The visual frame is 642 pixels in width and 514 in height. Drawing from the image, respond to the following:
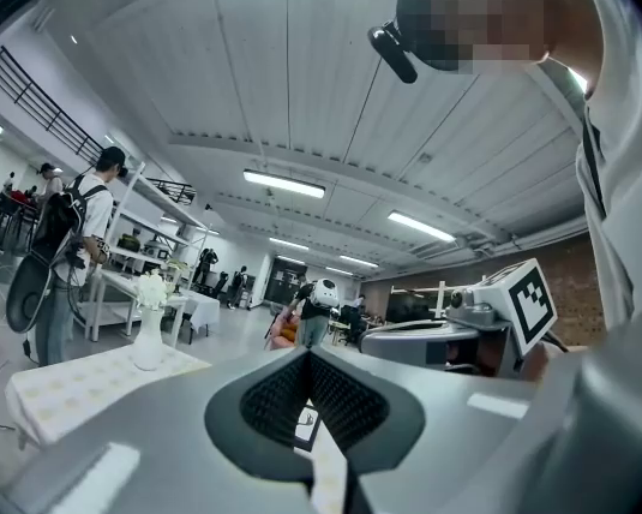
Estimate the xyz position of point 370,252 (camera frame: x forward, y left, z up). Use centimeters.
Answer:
(510.3, -140.3, 12.1)

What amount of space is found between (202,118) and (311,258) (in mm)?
3946

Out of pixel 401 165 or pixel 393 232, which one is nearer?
pixel 401 165

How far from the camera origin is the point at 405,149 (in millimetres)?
1816

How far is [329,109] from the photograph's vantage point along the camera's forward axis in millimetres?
1548

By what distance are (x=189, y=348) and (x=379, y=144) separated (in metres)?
3.560

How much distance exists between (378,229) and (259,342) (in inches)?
136.37

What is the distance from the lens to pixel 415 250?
4.246 metres

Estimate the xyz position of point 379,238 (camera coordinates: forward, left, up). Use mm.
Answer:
(4338, -1438, 456)

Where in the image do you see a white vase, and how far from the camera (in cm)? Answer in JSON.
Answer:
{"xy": [149, 330], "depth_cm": 40.8}

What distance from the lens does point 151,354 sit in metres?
0.394

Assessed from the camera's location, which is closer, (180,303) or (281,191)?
(180,303)

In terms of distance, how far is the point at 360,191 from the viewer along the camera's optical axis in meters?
2.819

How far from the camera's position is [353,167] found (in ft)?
7.440

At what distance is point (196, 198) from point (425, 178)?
4198mm

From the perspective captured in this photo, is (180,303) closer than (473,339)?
No

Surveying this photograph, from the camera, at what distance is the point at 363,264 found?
5.204 m

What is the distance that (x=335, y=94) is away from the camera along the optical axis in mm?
1367
